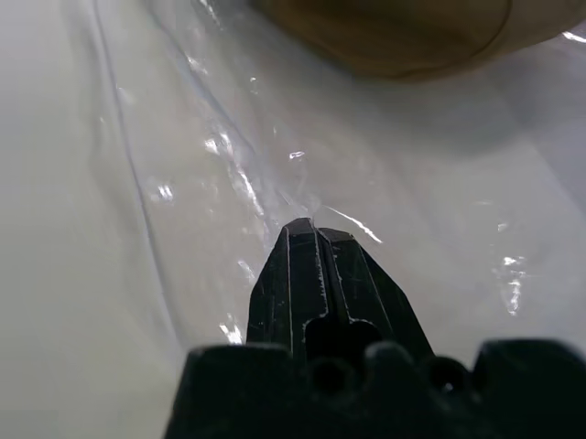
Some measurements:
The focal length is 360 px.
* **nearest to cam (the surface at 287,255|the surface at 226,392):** The surface at 226,392
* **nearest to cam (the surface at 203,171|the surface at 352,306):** The surface at 352,306
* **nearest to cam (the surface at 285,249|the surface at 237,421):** The surface at 237,421
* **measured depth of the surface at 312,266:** 72 millimetres
